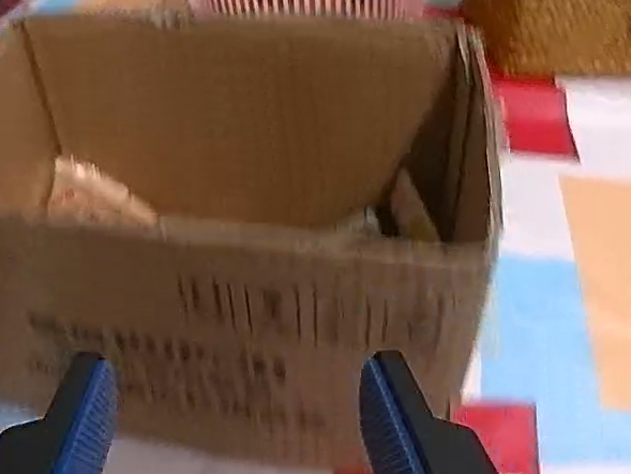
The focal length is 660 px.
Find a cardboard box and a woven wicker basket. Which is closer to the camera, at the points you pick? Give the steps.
Cardboard box: at (241, 314), depth ≈ 20.7 cm
Woven wicker basket: at (557, 0), depth ≈ 47.0 cm
Compare the depths: 20.7 < 47.0
Closer: cardboard box
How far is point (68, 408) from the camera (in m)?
0.095
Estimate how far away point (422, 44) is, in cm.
28.3
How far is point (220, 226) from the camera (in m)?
0.390
